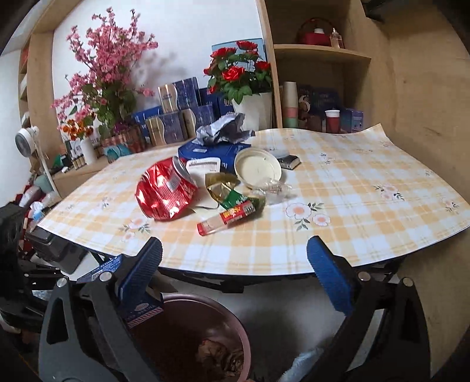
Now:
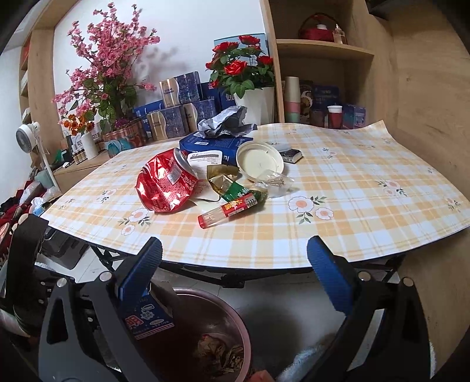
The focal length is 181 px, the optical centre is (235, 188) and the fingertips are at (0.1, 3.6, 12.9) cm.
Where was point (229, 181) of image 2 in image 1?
[227, 189]
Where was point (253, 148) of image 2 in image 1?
[251, 154]
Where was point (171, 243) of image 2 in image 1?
[171, 250]
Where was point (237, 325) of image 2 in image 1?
[237, 329]
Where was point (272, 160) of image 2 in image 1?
[269, 167]
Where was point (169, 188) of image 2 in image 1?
[169, 196]
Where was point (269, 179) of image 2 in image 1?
[267, 187]
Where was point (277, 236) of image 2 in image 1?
[274, 243]
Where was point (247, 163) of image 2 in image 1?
[245, 170]
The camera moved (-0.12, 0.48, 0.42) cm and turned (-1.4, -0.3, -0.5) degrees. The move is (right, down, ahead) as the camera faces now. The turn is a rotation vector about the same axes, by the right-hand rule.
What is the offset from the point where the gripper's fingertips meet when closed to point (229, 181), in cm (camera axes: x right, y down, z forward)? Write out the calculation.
Match in image 1: (227, 189)
Lens distortion: small
With the camera's turn undone = (227, 189) rotated by (1.4, 0.3, 0.5) degrees = (228, 185)
Disparity in y = 185 − 181 = 4 px, too small to triangulate
Depth by eye ≈ 26.4 cm
Right of the camera = (x − centre x) × depth / focal length = (229 − 235) × 26.4 / 181 = -0.9 cm
Down from the camera = (y − centre y) × depth / focal length = (181 − 188) × 26.4 / 181 = -1.0 cm
From the fingertips = (right, down, depth) − fingertips = (-0.9, -1.0, 26.4) − (0.1, 3.6, 12.9) = (-1.0, -4.6, 13.5) cm
Between the fingers? no
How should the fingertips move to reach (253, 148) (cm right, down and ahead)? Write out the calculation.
Match in image 1: (251, 154)
Lens distortion: small
With the camera's turn undone = (251, 154) rotated by (1.4, 0.3, 0.5) degrees = (252, 150)
Disparity in y = 150 − 148 = 2 px, too small to triangulate
Depth by eye ≈ 35.3 cm
Right of the camera ≈ 3.7 cm
Down from the camera ≈ -8.0 cm
From the fingertips = (right, down, depth) − fingertips = (3.7, -8.0, 35.3) − (0.1, 3.6, 12.9) = (3.6, -11.6, 22.4) cm
Between the fingers? no
